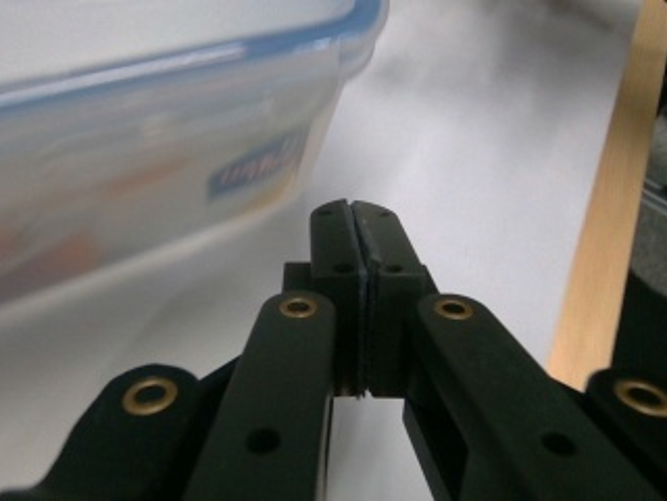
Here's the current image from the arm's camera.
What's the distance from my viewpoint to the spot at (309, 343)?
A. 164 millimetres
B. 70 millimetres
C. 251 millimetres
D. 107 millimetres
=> B.
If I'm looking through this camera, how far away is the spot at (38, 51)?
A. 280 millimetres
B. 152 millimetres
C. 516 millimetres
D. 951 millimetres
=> B.
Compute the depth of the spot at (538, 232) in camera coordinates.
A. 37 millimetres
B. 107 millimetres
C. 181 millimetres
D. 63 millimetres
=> C.
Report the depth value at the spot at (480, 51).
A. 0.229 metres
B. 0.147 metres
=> A.
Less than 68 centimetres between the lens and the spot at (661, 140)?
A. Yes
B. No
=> B.
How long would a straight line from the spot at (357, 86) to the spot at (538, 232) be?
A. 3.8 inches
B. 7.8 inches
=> A.
